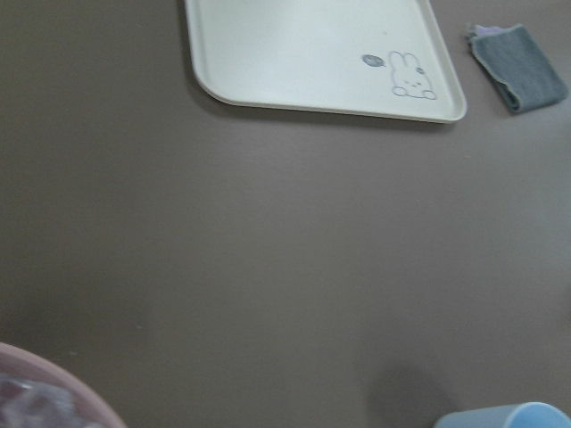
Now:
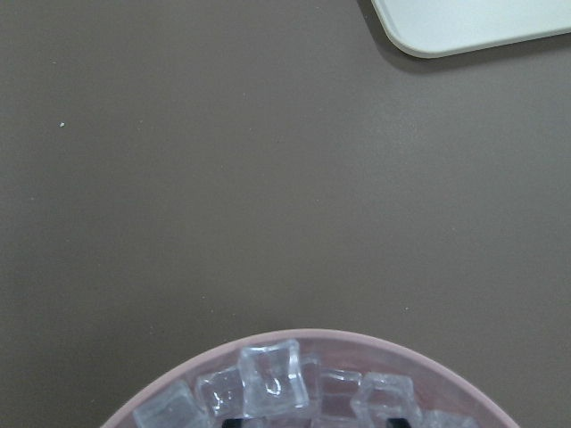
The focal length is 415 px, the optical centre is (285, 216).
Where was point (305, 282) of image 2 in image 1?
[37, 286]
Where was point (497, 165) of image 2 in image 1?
[257, 211]
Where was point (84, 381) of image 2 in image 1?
out of view
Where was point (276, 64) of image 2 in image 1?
[78, 71]
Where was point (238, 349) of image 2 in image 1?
out of view
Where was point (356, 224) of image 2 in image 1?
[109, 239]
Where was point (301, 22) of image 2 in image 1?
[117, 38]
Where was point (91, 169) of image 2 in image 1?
out of view
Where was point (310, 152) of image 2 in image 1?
[84, 162]
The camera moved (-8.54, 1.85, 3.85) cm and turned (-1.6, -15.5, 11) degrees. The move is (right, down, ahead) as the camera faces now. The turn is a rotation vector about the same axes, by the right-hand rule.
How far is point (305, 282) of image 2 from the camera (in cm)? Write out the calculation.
Same point in image 1: (37, 286)
Lens distortion: small
With the camera's turn undone = (37, 286) rotated by (1.6, 15.5, -11) degrees = (185, 298)
Disparity in x = 185 - 305 = -120 px
Pixels from centre = 185 - 285 = -100 px
Depth = (focal length * move right - pixels from centre * move ahead) / disparity = (415 * (-8.54) - (-100) * 3.85) / (-120) = (-3544.1 - (-385)) / (-120) = -3159.1 / (-120) = 26.3 cm
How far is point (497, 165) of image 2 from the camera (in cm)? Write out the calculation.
Same point in image 1: (257, 211)
Lens distortion: small
With the camera's turn undone = (257, 211) rotated by (1.6, 15.5, -11) degrees = (368, 194)
Disparity in x = 368 - 497 = -129 px
Pixels from centre = 368 - 285 = 83 px
Depth = (focal length * move right - pixels from centre * move ahead) / disparity = (415 * (-8.54) - 83 * 3.85) / (-129) = (-3544.1 - 319.55) / (-129) = -3863.65 / (-129) = 30.0 cm
